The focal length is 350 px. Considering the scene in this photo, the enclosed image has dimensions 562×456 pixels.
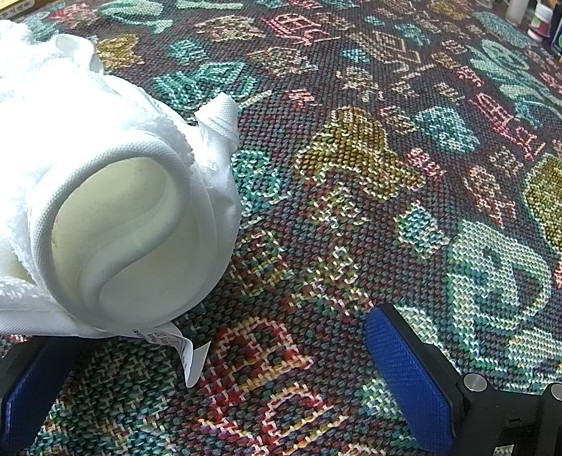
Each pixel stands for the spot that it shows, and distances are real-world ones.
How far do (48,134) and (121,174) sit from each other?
18 mm

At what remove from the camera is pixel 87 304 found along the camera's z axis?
6.5 cm

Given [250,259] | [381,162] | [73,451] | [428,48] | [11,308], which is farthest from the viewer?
[428,48]

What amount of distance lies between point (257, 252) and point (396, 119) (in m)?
0.12

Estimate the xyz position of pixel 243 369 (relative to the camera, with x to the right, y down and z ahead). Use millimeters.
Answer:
(-11, 46, 107)

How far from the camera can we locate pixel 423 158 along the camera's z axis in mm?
172

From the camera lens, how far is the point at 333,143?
6.54 inches

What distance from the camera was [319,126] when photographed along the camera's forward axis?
0.17 m

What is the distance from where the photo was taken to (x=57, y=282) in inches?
2.28

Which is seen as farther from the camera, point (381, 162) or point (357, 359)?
point (381, 162)

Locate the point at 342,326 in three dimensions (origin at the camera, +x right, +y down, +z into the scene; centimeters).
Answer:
(2.2, 3.4, 11.8)

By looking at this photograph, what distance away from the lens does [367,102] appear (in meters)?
0.19

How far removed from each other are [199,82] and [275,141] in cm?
6.5

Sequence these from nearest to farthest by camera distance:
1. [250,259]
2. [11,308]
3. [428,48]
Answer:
[11,308]
[250,259]
[428,48]

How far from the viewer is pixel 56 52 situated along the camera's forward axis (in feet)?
0.27

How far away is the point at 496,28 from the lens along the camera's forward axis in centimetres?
34.0

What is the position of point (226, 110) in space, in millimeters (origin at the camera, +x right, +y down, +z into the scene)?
(-13, -29, 84)

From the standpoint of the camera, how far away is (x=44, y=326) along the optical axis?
0.210ft

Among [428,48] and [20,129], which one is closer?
[20,129]

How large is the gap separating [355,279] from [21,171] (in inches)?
4.37

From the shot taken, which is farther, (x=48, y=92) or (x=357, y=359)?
(x=357, y=359)

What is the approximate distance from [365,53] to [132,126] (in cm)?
22.3
